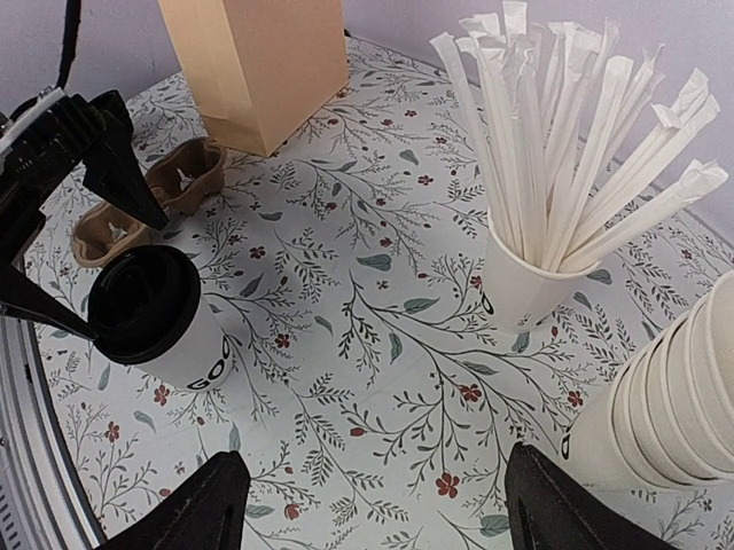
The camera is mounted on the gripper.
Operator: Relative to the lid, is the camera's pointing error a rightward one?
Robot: yes
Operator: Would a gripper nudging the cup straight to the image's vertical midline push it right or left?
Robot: right
